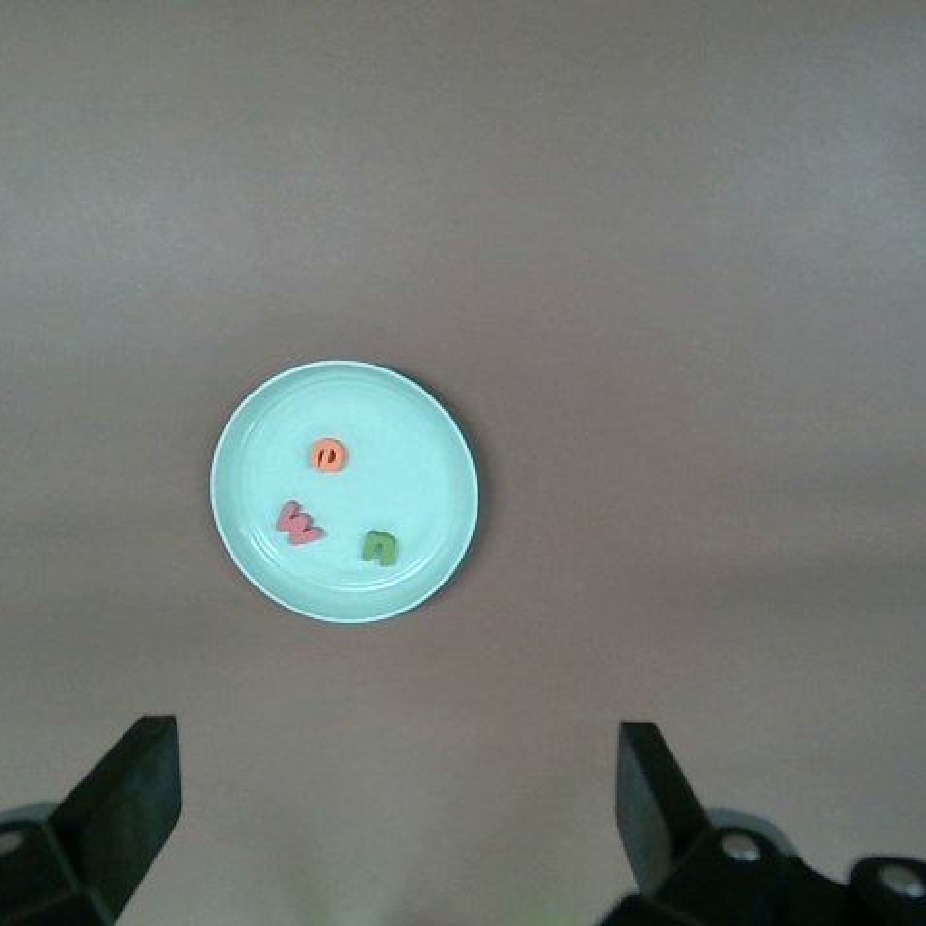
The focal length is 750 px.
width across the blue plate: 19.7 centimeters.
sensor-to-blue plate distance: 56.2 centimeters.
